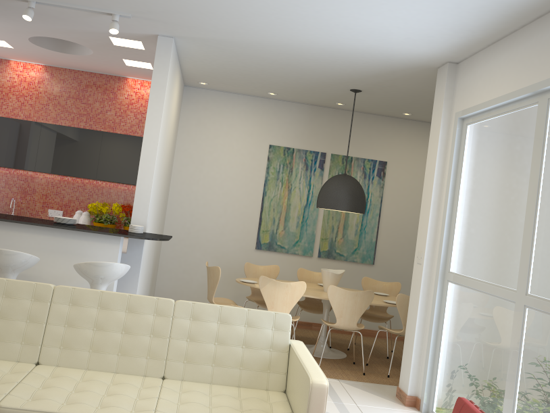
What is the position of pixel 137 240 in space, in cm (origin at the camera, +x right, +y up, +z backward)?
(-136, -34, -591)

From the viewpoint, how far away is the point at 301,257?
8602 mm

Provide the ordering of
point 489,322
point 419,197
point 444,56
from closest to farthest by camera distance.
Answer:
point 489,322, point 444,56, point 419,197

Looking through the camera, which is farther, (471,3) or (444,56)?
(444,56)

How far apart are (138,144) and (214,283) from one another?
2.39 m

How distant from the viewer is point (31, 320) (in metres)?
3.79

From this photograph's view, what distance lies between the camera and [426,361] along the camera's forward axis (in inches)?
215

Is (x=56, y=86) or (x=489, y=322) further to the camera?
(x=56, y=86)

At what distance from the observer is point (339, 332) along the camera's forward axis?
8652 millimetres

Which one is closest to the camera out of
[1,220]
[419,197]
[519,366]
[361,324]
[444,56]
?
[519,366]

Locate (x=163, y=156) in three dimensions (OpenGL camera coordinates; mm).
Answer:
(-1260, 567, -6731)

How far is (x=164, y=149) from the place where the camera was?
668 cm

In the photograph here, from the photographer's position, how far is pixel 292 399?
3.63 m

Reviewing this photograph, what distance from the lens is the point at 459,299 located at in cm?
508

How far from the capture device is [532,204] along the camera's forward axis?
411 cm

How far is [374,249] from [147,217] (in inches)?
154

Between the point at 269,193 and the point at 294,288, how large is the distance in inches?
94.7

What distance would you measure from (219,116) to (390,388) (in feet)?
14.3

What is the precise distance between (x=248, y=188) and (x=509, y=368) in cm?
497

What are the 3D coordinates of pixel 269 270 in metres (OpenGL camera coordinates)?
(-0.07, -0.84, -7.88)

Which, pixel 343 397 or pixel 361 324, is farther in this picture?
pixel 361 324

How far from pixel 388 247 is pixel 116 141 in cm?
413

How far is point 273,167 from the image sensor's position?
8.53 metres
